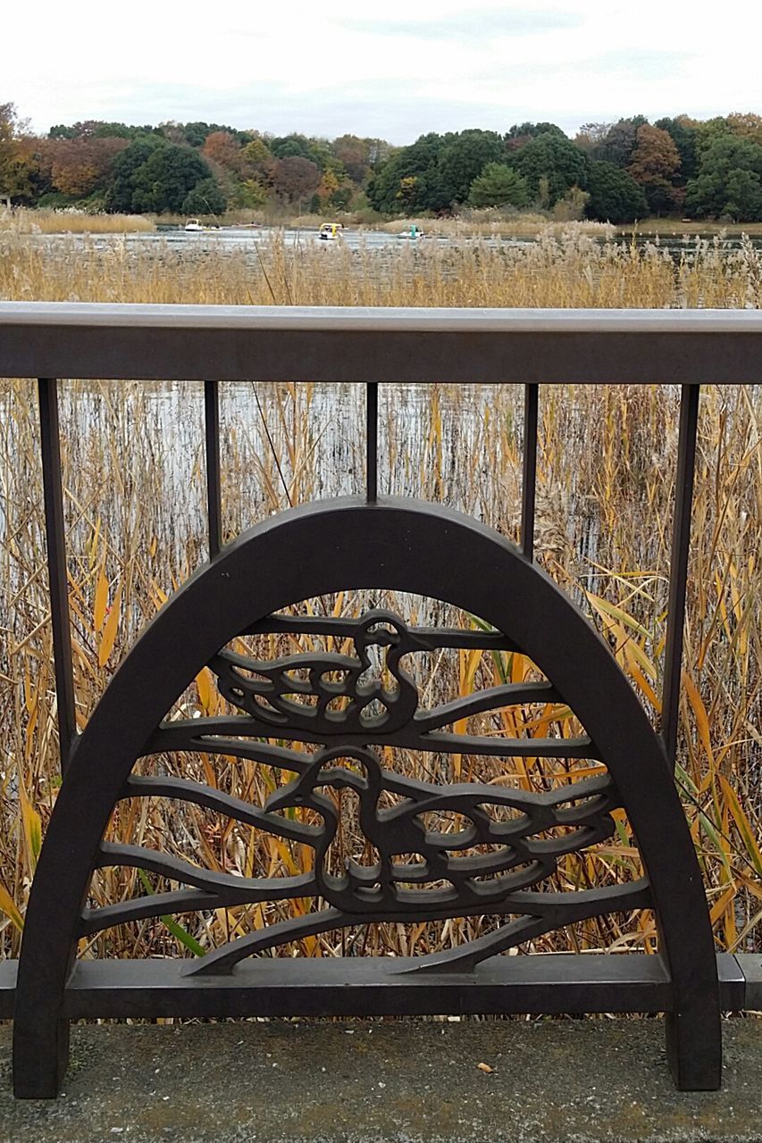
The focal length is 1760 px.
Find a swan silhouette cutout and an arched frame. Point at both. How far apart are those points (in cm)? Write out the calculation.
Swan silhouette cutout: at (329, 684), depth ≈ 210.6 cm
Arched frame: at (340, 567), depth ≈ 209.4 cm
Offset in the image plane ≈ 14.0 cm
Depth offset = 210.6 - 209.4 = 1.2 cm
Straight-line distance = sqrt(offset in the image plane^2 + depth offset^2) = sqrt(14.0^2 + 1.2^2) = 14.1 cm
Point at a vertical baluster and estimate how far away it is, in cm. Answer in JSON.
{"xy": [58, 566], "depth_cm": 221.1}
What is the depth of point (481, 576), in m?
2.090
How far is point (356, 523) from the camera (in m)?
2.080
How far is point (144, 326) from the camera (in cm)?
201.9
